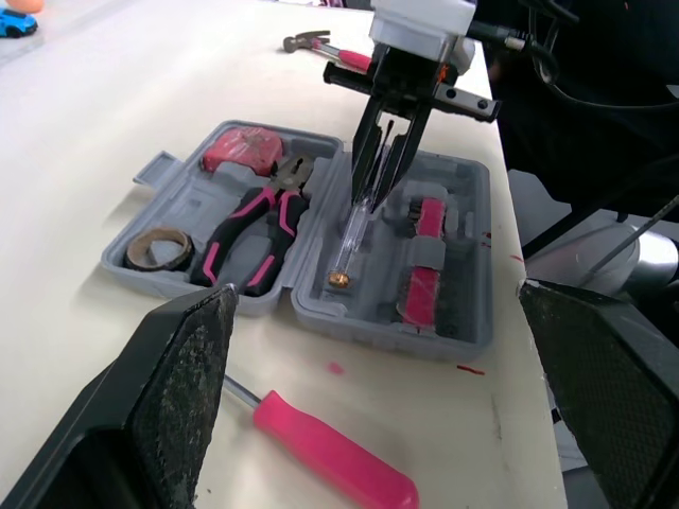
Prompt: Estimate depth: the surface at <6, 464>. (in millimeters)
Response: roughly 189mm

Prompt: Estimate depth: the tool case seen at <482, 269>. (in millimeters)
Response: roughly 273mm

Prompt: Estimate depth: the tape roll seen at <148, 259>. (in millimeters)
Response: roughly 265mm

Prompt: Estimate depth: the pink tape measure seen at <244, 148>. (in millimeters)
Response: roughly 351mm

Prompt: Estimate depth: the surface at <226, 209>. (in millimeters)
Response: roughly 311mm

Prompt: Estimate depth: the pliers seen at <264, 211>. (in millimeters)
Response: roughly 305mm

